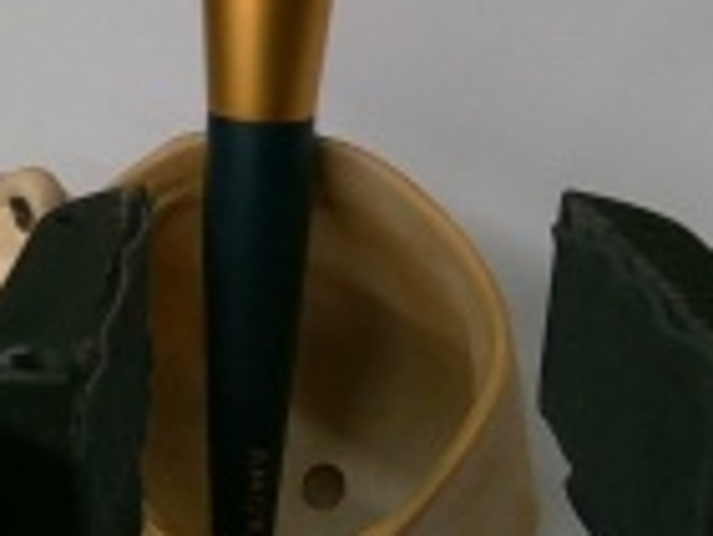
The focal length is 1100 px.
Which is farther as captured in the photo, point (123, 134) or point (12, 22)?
point (12, 22)

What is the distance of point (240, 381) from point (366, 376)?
0.047 metres

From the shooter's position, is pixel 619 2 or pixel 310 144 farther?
pixel 619 2

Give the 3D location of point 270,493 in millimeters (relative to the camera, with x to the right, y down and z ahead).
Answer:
(-14, 35, 175)

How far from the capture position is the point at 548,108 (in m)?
0.270

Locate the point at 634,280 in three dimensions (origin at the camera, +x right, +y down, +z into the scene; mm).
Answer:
(21, 1, 89)

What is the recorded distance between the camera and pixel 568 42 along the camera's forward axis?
0.917 feet

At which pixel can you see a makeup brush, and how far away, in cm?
(270, 42), 15.1 cm

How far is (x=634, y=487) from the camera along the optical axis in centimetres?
8.8

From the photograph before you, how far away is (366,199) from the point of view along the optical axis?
0.176 m

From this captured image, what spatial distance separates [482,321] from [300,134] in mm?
37

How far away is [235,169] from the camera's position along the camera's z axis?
0.520 ft

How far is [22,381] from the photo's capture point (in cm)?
7.2

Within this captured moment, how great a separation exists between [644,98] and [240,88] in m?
0.141

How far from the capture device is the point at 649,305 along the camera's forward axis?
3.36 inches

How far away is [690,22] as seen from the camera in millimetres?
275

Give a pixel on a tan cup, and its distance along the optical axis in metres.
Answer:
(412, 422), 0.211 metres
